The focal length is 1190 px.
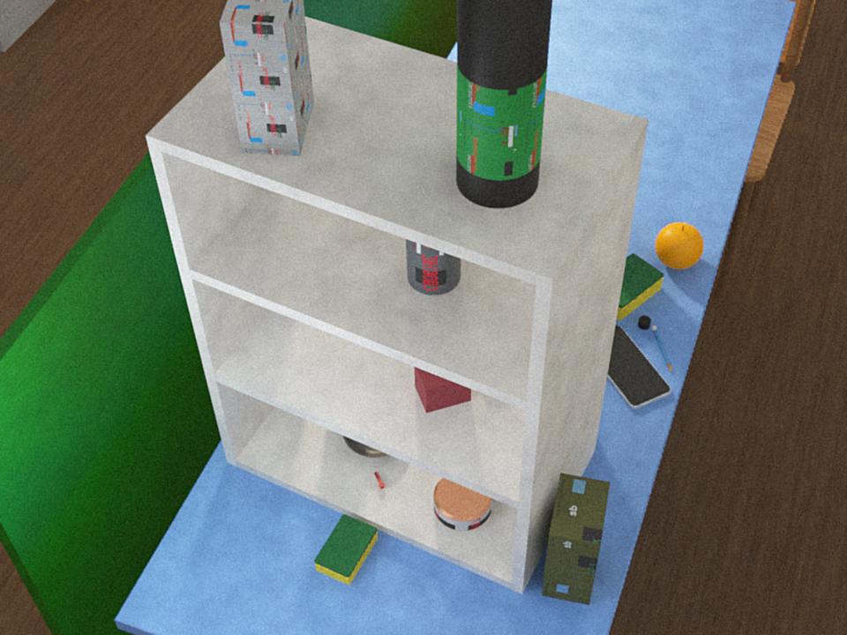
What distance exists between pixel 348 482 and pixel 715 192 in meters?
0.908

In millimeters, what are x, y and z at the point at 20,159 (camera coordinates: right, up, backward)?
(-1235, 486, -3655)

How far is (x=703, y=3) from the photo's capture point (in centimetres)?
258.2

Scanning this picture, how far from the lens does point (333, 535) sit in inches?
66.90

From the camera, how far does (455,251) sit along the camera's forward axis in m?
1.217

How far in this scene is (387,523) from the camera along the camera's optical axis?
5.656ft

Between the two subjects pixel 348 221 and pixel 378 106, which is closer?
pixel 378 106

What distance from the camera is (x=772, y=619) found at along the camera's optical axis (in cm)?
261.6

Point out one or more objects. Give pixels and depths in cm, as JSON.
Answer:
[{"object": "sponge", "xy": [346, 549], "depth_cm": 168.5}, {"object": "box", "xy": [268, 73], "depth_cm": 122.0}]

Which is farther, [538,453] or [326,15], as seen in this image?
[326,15]

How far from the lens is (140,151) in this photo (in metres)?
3.670

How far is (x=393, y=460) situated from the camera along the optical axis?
5.889 ft

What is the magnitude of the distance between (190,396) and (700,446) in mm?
1444

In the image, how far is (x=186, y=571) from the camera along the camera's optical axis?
169.7cm

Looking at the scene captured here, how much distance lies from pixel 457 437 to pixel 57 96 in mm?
2737

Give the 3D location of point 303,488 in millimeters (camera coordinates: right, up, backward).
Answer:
(-178, -253, -1766)

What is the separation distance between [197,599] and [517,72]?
92.7 cm

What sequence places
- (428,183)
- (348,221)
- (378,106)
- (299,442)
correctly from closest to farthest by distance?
(428,183) → (378,106) → (348,221) → (299,442)
